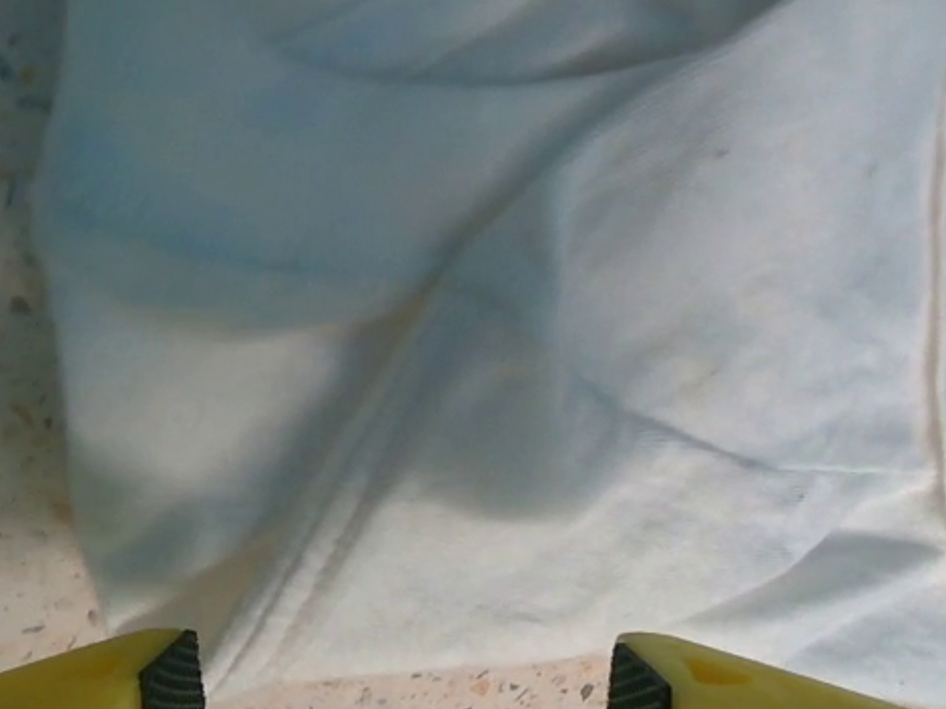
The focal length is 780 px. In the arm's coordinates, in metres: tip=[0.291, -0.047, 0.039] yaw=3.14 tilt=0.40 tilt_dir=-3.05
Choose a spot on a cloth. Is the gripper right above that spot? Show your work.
Cloth: pixel (543, 270)
Going straight down, the gripper lands at: (346, 572)
Offset right in the picture ≈ 0.028 m
Offset up in the picture ≈ 0.041 m
Picture right, in the arm's axes = (cos(yaw), sin(yaw)) = (cos(3.14), sin(3.14)) = (-1.000, 0.002)
Picture up, in the arm's axes = (-sin(yaw), cos(yaw)) = (-0.002, -1.000)
Move = offset right × picture right + offset up × picture up = 0.028 × (-1.000, 0.002) + 0.041 × (-0.002, -1.000) = (-0.028, -0.041) m
New position = tip + move = (0.291, -0.047) + (-0.028, -0.041) = (0.263, -0.088) m
Length of the move = √((-0.028)² + (-0.041)²) = 0.050 m
Lined up (within 0.02 m)? 0.050 ≥ 0.02, so no
